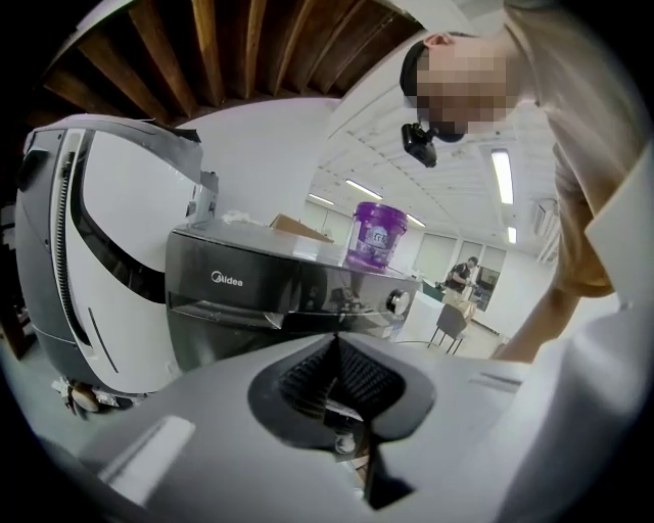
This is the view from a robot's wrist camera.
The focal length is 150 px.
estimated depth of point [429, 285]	186.7 in
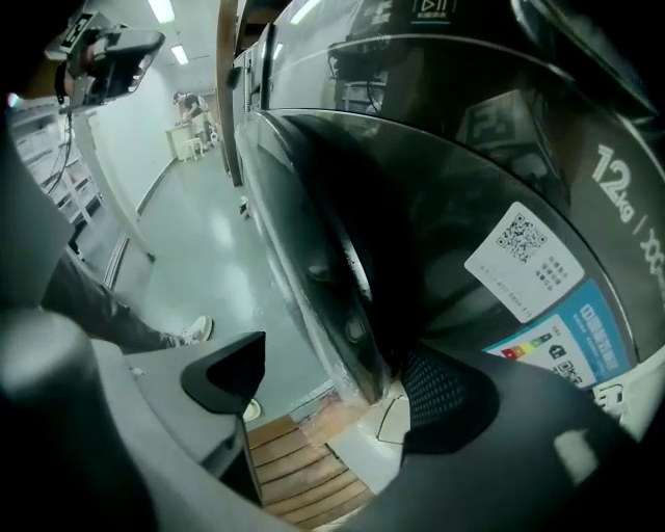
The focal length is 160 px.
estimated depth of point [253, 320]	25.0 in
